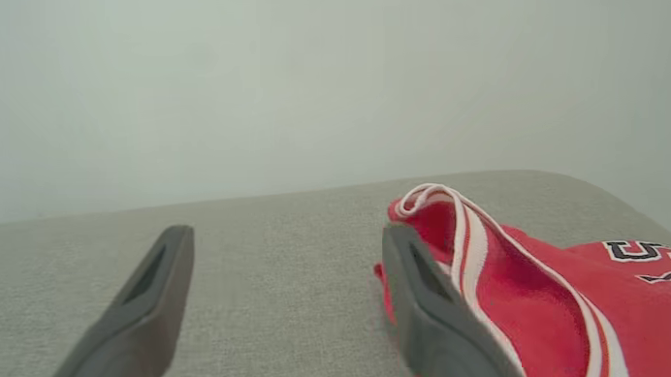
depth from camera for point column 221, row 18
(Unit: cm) Approx. 45.3 cm.
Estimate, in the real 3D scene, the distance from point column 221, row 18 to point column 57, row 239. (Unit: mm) Approx. 253 mm.
